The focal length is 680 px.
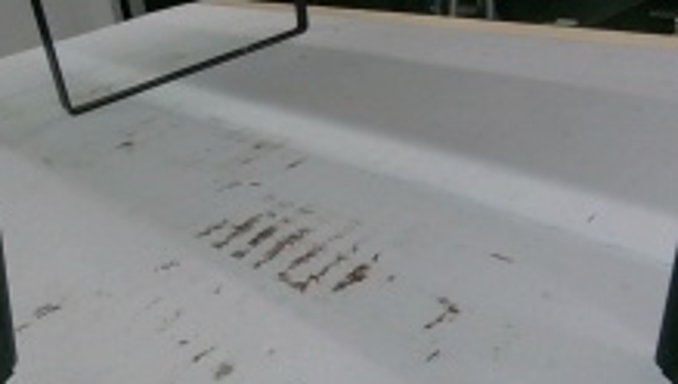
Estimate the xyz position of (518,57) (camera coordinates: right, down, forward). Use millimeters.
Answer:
(103, -78, 402)

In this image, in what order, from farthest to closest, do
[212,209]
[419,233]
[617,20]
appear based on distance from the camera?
[617,20], [212,209], [419,233]

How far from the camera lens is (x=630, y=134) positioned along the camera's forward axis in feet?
0.963

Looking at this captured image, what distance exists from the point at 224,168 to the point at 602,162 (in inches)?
6.21

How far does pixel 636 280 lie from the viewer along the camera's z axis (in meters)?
0.205

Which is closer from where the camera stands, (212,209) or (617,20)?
(212,209)

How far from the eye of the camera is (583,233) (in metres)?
0.230

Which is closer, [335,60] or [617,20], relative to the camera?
[335,60]

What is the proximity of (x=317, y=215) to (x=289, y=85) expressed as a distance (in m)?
0.166

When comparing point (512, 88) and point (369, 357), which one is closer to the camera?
point (369, 357)

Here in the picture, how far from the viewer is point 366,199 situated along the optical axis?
26.5cm

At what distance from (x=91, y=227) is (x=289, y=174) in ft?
0.284

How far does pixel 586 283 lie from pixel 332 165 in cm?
12.5

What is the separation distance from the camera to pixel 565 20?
167.8 centimetres

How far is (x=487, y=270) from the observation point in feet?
0.707

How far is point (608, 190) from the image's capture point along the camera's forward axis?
25.3 centimetres

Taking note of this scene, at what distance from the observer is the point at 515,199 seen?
0.253 metres

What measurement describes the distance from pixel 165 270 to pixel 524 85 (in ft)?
0.715

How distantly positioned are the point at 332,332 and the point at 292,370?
0.73 inches

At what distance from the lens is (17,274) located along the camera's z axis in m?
0.241

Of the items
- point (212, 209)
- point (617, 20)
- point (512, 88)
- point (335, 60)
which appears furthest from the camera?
point (617, 20)

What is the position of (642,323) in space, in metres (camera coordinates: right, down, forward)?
(0.080, 0.035, 0.187)

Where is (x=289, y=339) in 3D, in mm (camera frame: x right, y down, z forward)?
(-15, 42, 194)
